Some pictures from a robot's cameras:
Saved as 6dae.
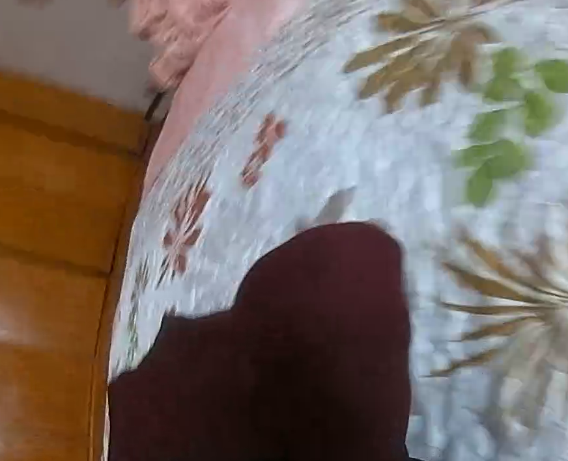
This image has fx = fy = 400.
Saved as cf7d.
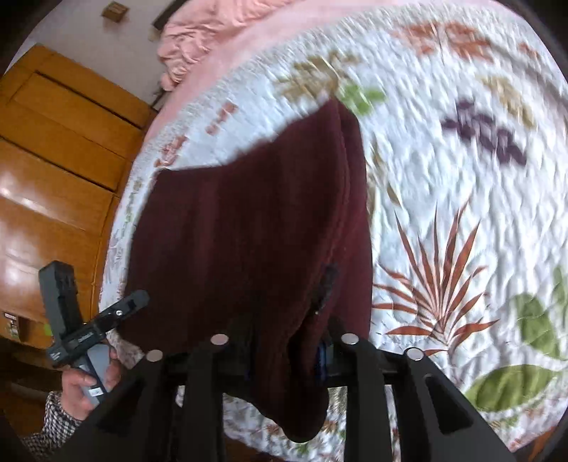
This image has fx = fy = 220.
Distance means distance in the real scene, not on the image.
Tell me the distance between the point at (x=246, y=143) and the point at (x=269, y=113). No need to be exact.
0.05 m.
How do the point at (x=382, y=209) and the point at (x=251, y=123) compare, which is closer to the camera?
The point at (x=382, y=209).
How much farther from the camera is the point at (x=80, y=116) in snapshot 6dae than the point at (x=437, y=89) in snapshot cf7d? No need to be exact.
1.99 m.
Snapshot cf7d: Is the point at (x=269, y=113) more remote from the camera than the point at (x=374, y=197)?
Yep.
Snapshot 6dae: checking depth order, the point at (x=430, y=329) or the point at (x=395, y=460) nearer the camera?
The point at (x=395, y=460).
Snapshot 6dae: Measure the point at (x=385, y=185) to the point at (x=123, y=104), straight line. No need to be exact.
2.52 m.
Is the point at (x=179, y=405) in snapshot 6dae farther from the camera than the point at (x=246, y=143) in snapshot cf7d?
Yep.
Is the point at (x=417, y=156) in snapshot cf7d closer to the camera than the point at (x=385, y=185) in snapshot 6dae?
Yep.
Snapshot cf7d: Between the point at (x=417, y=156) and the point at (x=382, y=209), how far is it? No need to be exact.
0.06 m.
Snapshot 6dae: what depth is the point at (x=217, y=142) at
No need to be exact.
0.52 m.
